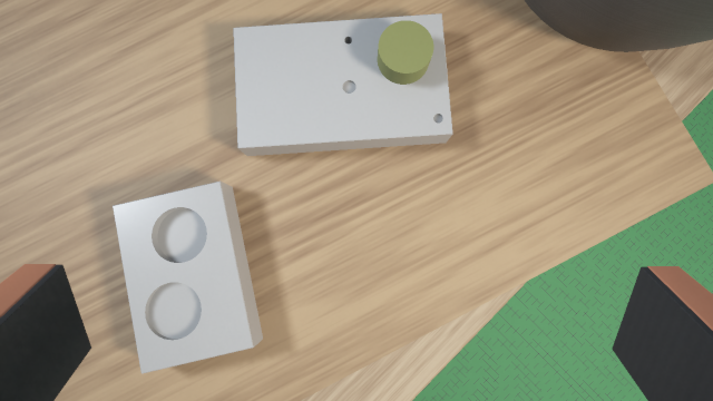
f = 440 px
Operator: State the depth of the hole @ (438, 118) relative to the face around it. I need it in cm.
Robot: 0.3
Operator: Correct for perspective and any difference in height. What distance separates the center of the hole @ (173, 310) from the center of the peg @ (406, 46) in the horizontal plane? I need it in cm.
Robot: 23.3
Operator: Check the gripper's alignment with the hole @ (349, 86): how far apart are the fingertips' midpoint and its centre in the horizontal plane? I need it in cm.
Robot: 12.5
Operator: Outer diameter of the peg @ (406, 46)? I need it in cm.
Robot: 3.7
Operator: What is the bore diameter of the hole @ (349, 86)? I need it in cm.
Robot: 1.0
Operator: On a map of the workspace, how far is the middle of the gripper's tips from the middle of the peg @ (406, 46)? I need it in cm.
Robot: 14.8
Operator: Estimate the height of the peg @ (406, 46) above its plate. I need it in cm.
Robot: 2.0
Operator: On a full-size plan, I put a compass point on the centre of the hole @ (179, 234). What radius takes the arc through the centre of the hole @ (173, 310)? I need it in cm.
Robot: 5.0
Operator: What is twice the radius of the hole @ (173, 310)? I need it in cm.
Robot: 3.8
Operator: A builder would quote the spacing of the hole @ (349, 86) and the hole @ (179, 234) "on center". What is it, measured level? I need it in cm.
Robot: 15.5
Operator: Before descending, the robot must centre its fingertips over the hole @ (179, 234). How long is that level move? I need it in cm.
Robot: 12.3
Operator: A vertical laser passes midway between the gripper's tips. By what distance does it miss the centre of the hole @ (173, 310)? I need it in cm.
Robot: 12.7
